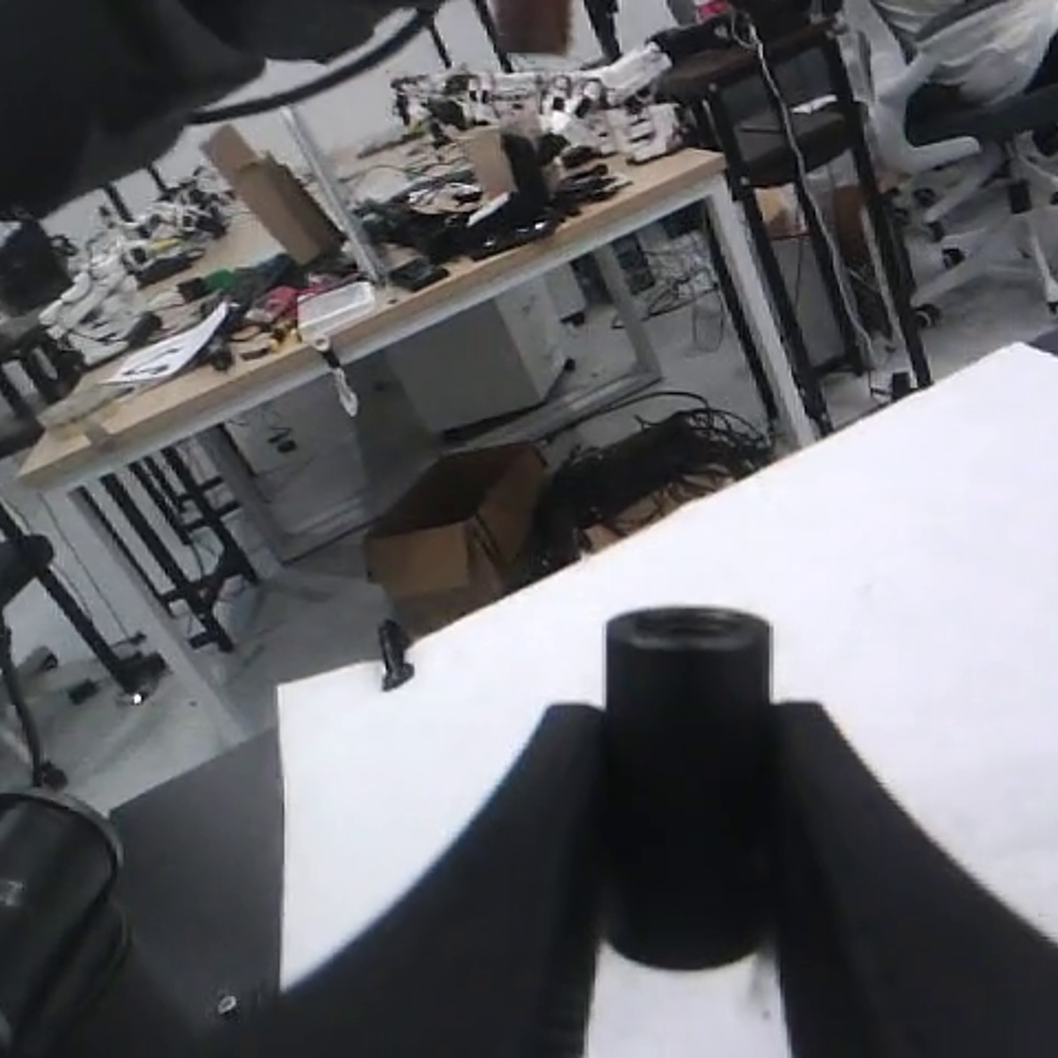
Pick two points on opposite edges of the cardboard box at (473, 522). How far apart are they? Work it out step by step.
Actual size: about 40.5 cm
Edge pixels: (393, 603), (538, 458)
Size in the image = sqrt((538 - 393)^2 + (603 - 458)^2) = 205 px
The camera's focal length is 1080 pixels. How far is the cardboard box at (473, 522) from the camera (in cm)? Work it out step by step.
Distance from the camera = focal length * actual size / size in the image = 1080 * 40.5 / 205 = 213.4 cm
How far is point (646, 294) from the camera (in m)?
3.503
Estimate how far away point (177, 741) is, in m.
2.148
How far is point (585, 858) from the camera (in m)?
0.095
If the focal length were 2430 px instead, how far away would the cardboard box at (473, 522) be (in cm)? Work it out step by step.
Distance from the camera = focal length * actual size / size in the image = 2430 * 40.5 / 205 = 480.1 cm
